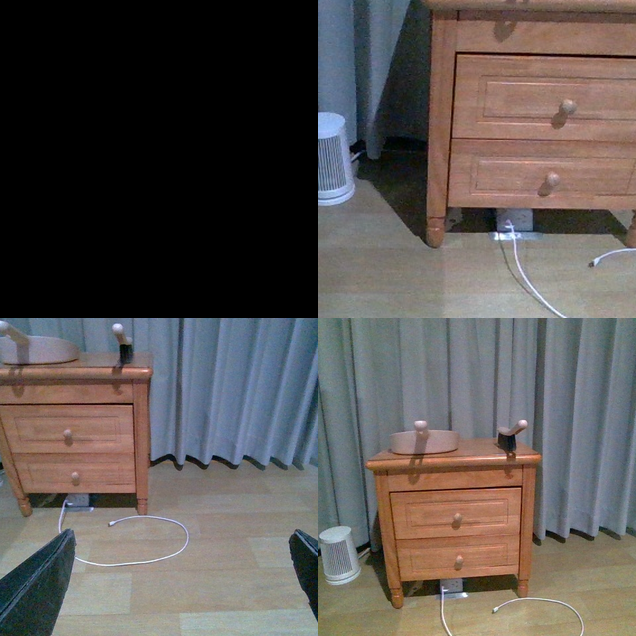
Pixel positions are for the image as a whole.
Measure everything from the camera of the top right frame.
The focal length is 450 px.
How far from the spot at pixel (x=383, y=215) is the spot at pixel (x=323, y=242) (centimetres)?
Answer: 15.9 centimeters
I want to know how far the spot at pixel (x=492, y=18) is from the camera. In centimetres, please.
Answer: 69.9 centimeters
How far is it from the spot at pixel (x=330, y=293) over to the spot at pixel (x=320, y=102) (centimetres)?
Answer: 51.6 centimeters
